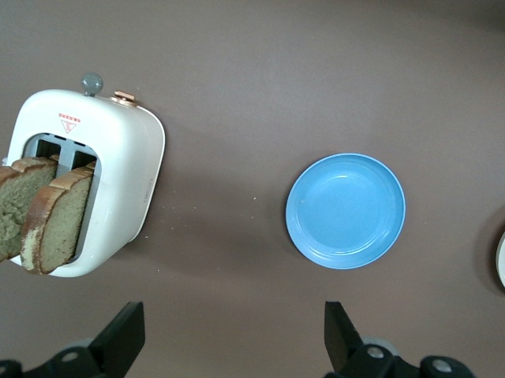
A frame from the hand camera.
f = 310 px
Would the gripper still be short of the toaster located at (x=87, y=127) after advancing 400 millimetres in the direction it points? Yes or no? No
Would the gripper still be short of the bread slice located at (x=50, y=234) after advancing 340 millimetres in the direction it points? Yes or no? No
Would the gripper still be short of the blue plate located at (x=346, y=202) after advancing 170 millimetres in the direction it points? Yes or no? Yes
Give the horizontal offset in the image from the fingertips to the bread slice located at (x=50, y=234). Left by 0.194 metres
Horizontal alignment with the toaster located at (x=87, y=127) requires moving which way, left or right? Left
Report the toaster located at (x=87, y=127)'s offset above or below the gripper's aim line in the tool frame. Up by 0.118 metres
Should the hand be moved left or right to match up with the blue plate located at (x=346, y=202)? Right
